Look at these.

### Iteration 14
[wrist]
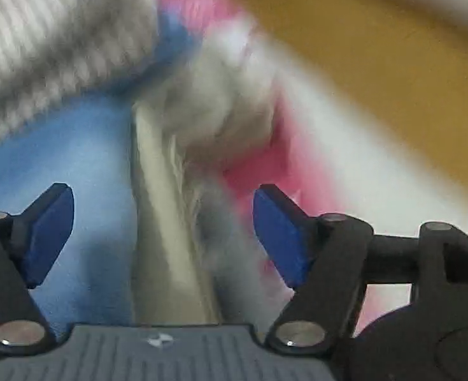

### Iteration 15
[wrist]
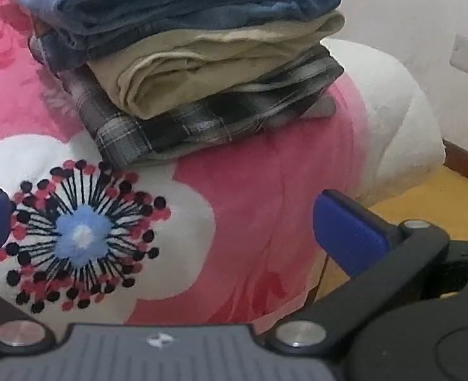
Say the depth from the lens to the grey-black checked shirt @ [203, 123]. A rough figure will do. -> 38 centimeters
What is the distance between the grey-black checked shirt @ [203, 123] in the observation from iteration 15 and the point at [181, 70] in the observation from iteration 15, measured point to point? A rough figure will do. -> 5 centimeters
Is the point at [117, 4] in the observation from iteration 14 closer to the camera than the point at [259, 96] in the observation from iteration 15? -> yep
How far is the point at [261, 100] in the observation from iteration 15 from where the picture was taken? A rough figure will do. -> 42 centimeters
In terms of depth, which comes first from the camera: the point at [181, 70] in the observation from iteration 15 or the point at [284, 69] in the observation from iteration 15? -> the point at [181, 70] in the observation from iteration 15
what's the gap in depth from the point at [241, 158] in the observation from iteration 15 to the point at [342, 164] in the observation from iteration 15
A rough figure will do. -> 8 centimeters
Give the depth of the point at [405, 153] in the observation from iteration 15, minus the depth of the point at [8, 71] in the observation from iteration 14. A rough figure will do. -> 28 centimeters
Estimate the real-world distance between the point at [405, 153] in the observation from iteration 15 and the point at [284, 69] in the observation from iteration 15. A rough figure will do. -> 22 centimeters
